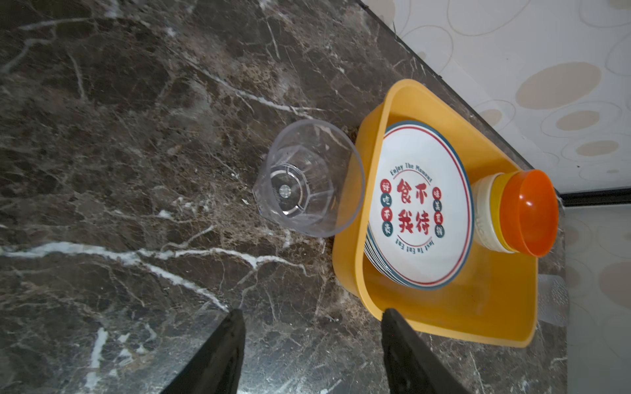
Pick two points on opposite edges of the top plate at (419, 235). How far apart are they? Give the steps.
Actual span: about 19.9 cm
Edge pixels: (411, 286), (435, 130)
Apparent span = sqrt((435 - 411)^2 + (286 - 130)^2) = 158 px
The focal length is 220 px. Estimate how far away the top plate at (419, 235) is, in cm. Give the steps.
Depth = focal length * actual span / apparent span = 220 * 19.9 / 158 = 27.7 cm
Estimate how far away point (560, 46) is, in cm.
35.1
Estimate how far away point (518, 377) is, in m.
0.420
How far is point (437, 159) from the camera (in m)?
0.317
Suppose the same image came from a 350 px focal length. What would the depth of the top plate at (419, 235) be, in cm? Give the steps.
Depth = focal length * actual span / apparent span = 350 * 19.9 / 158 = 44.1 cm
